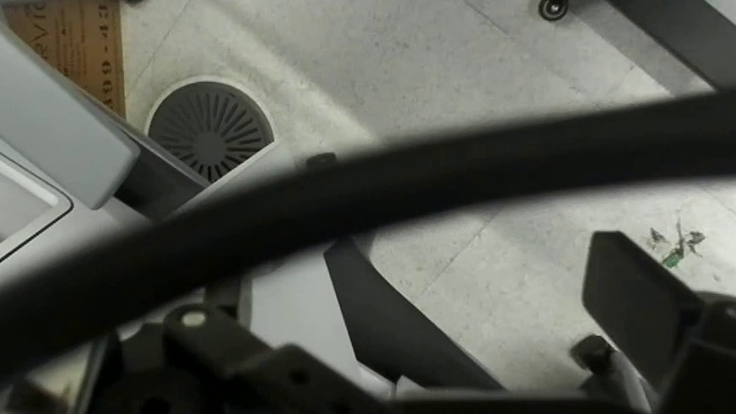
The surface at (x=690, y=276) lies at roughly 105.1 centimeters from the camera.
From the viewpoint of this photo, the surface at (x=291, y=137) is 104.4 centimeters away.
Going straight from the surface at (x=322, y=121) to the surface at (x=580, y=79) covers 40.8 centimeters.
